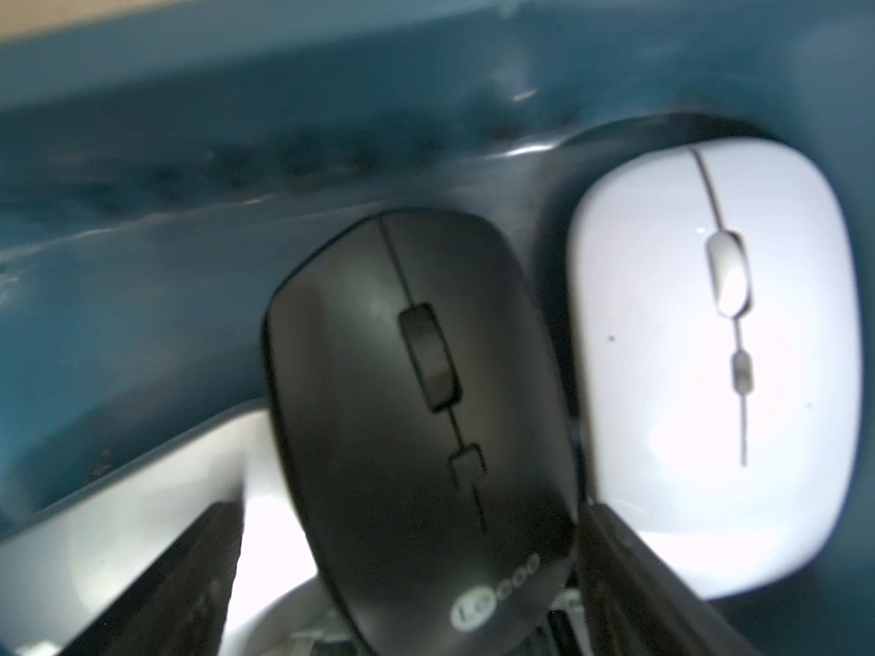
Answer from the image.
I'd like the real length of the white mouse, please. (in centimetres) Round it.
9 centimeters.
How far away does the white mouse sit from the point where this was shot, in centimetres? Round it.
8 centimeters.
